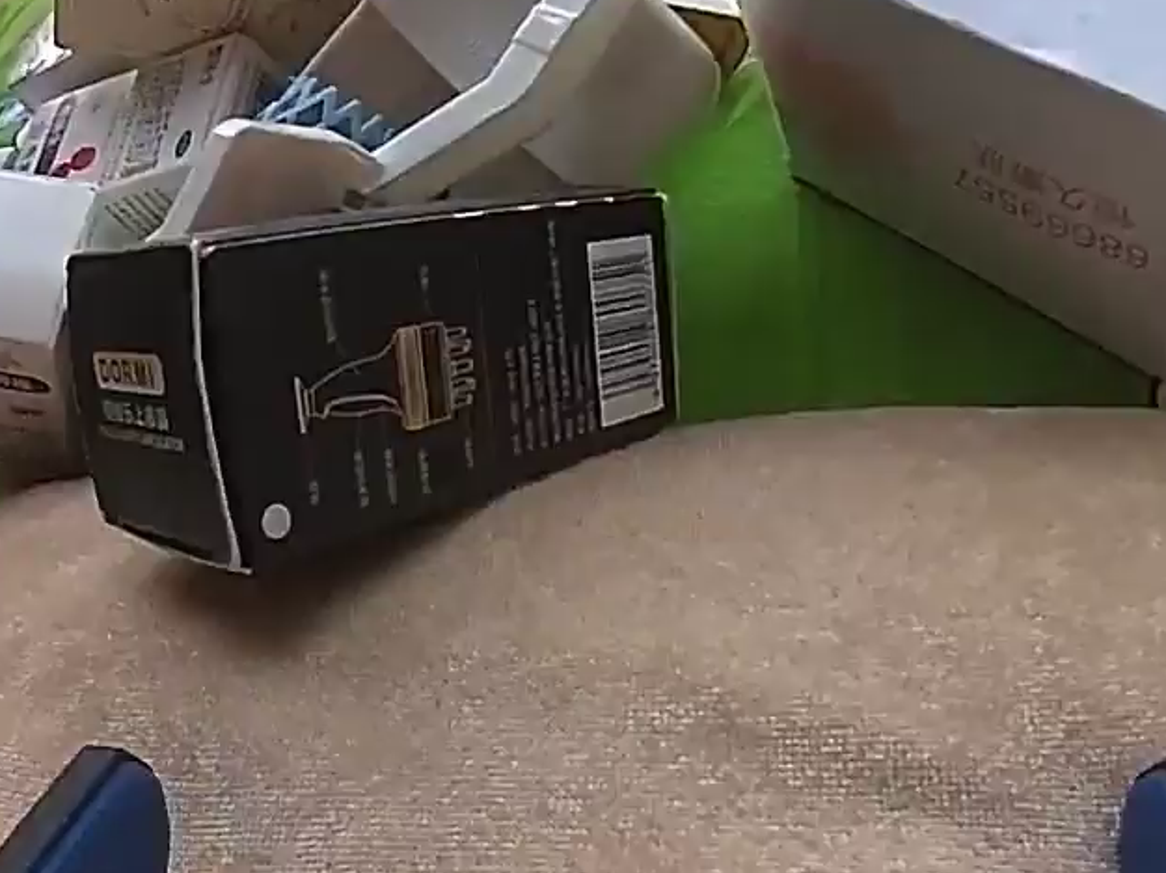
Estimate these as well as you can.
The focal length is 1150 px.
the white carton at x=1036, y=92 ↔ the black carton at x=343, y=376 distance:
10.2 centimeters.
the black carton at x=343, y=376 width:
3.9 centimeters.
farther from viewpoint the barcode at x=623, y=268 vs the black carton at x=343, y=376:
The barcode.
